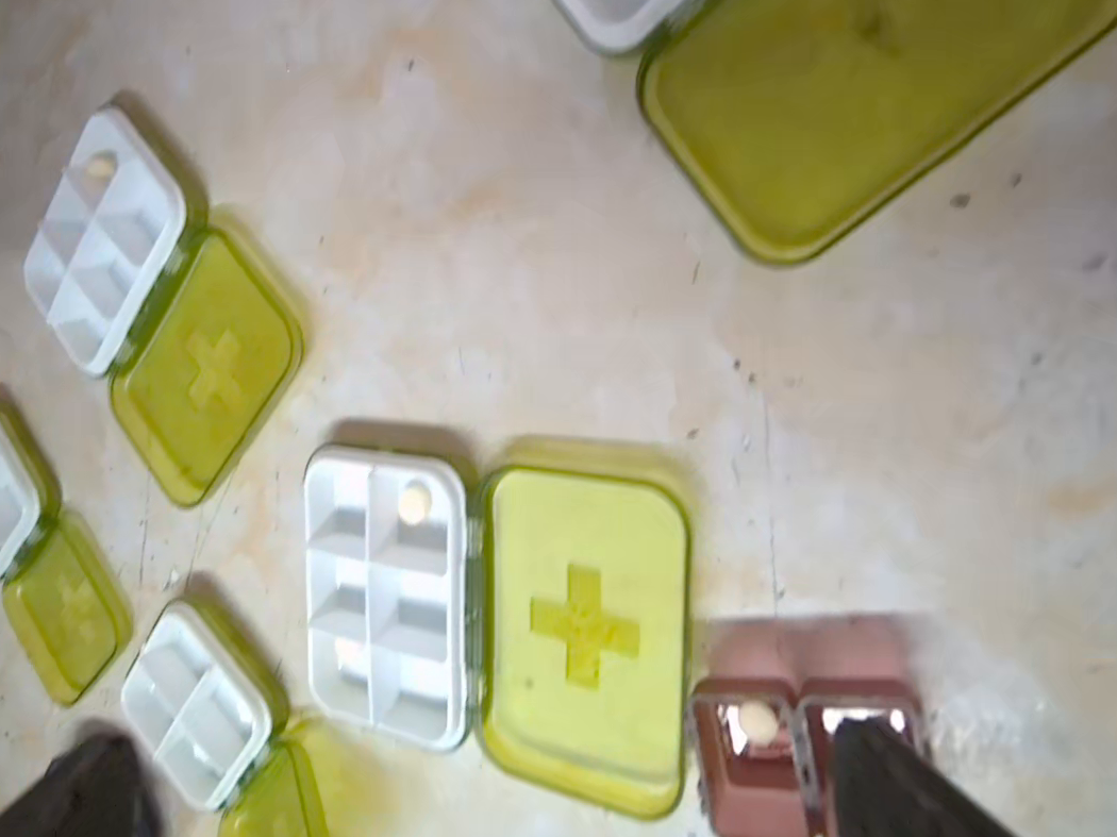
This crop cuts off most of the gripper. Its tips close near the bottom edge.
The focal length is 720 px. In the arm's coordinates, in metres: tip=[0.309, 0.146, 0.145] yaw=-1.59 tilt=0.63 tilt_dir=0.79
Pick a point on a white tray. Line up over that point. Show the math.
White tray: pixel (387, 657)
Where the gripper would land: (686, 548)
Error right in the picture ≈ -0.097 m
Error up in the picture ≈ -0.045 m
Picture right, in the arm's axes = (cos(yaw), sin(yaw)) = (cos(-1.59), sin(-1.59)) = (-0.019, -1.000)
Picture up, in the arm's axes = (-sin(yaw), cos(yaw)) = (1.000, -0.019)
Move = error right × picture right + error up × picture up = -0.097 × (-0.019, -1.000) + (-0.045) × (1.000, -0.019) = (-0.043, 0.098) m
New position = tip + move = (0.309, 0.146) + (-0.043, 0.098) = (0.266, 0.244) m
Distance to move = √((-0.043)² + 0.098²) = 0.107 m
Lined up before moving (within 0.02 m)? 0.107 ≥ 0.02, so no
